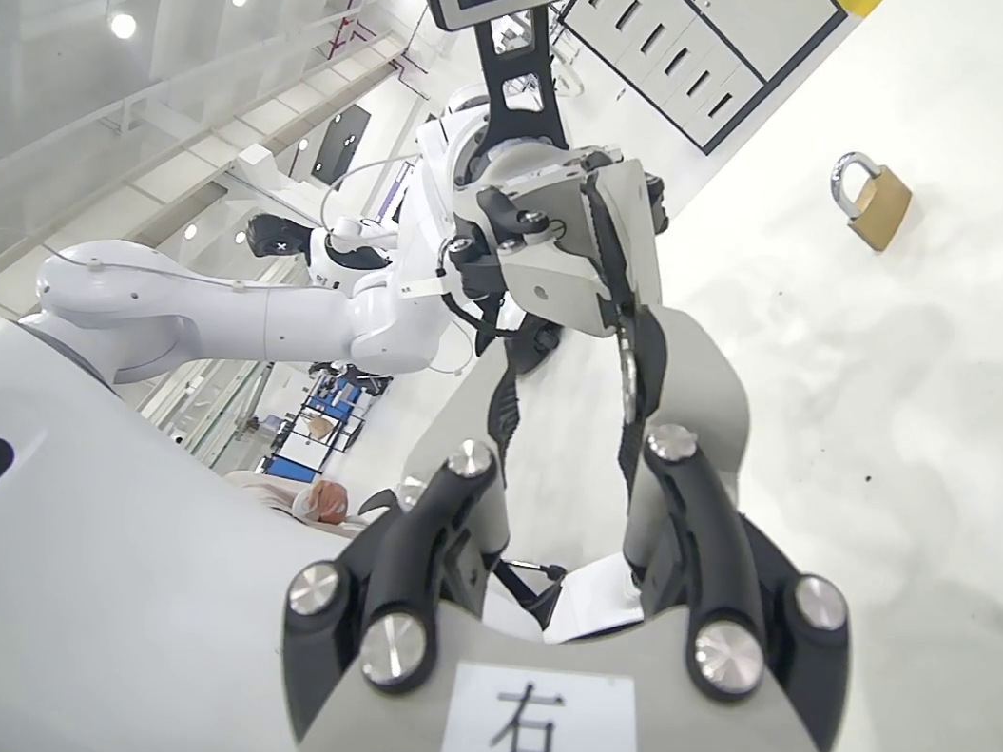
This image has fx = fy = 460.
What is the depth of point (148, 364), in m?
0.437
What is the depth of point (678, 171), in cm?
228.3
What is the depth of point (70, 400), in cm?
30.3
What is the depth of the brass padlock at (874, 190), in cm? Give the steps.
Physical size: about 4.2 cm
Edges: (848, 217), (893, 172)
Apparent size = sqrt((893 - 848)^2 + (217 - 172)^2) = 64 px
Distance from the camera = focal length * physical size / apparent size = 460 * 4.2 / 64 = 30.2 cm
